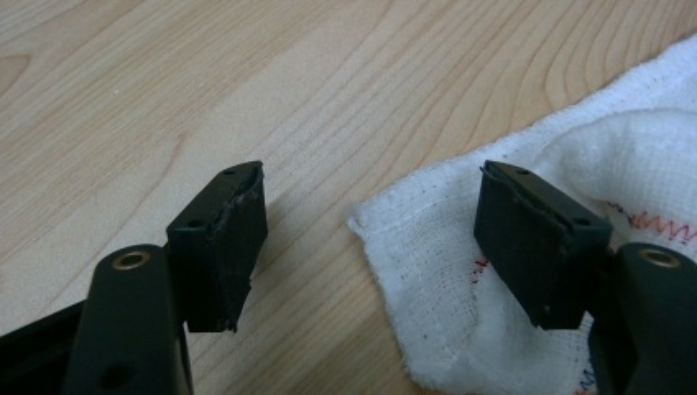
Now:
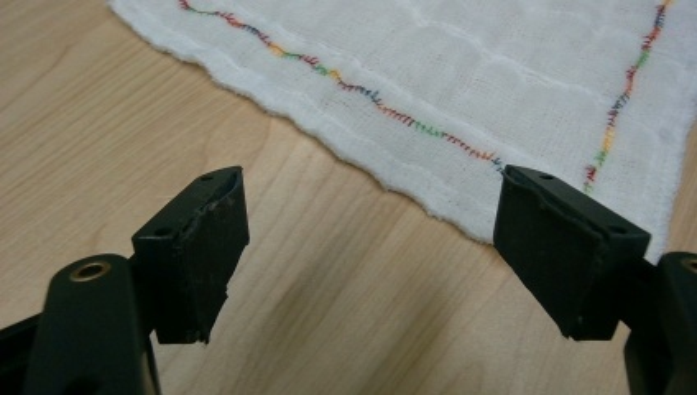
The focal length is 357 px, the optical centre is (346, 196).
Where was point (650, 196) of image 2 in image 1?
out of view
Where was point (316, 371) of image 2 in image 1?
out of view
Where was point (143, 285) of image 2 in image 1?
on the gripper
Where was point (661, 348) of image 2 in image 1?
on the gripper
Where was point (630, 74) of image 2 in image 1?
out of view
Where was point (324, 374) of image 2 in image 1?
out of view
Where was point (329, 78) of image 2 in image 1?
hidden
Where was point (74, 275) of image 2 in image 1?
on the gripper
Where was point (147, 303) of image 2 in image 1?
on the gripper
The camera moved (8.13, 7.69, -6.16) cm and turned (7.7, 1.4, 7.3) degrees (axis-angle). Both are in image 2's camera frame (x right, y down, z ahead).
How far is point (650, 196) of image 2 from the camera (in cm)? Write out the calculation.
Same point in image 1: out of view, so can't triangulate
Depth ≈ 13.9 cm
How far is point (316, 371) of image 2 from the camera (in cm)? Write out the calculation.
Same point in image 1: out of view, so can't triangulate
Depth ≈ 11.0 cm
